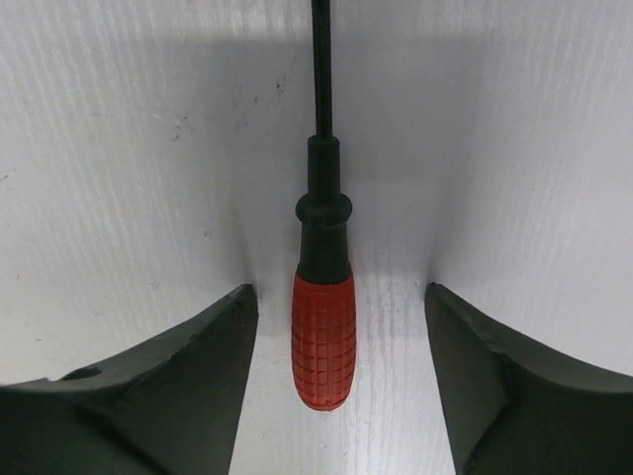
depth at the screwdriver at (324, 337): 13.5 cm.
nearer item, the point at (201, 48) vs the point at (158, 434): The point at (158, 434).
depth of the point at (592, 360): 16.3 cm.
